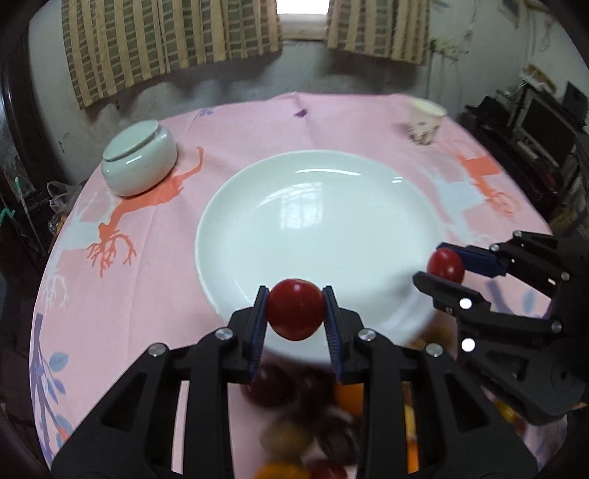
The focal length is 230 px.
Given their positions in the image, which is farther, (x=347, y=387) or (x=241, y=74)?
(x=241, y=74)

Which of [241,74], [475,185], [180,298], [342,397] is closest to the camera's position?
[342,397]

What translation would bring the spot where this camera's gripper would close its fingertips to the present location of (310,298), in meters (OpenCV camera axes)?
(0.008, -0.005, -0.027)

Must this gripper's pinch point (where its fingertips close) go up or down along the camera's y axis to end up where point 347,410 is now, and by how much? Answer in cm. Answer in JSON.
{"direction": "down", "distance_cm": 8.8}

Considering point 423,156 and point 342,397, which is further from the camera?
point 423,156

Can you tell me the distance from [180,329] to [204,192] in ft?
0.591

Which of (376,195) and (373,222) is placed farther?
(376,195)

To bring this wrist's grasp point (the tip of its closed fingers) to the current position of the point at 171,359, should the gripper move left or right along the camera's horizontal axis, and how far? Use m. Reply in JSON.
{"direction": "left", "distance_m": 0.043}

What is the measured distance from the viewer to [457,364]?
0.052m

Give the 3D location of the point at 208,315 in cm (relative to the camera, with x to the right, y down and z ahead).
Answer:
(-7.9, 7.5, 19.0)

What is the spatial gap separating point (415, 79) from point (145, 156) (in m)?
1.160

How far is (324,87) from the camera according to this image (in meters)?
0.849

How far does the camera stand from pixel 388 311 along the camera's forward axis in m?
0.184

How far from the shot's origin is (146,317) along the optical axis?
0.182m

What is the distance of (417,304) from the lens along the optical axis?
174mm

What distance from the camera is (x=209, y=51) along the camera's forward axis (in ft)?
1.709

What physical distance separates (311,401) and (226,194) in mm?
220

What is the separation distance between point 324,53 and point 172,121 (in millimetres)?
695

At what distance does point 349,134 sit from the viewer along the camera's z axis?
0.367m

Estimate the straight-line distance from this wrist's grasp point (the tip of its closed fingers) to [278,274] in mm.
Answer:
83

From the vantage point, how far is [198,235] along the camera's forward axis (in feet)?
0.670

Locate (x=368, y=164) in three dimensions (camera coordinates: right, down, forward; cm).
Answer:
(9.8, -9.2, 27.8)

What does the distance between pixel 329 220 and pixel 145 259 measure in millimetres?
219

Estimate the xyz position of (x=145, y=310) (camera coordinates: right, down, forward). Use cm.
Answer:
(-15.3, 7.8, 18.6)

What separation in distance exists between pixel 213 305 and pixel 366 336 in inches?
4.98

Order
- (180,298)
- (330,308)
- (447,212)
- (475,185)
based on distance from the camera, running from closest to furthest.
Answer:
(330,308) → (180,298) → (447,212) → (475,185)

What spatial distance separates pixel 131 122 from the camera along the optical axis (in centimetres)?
75.3
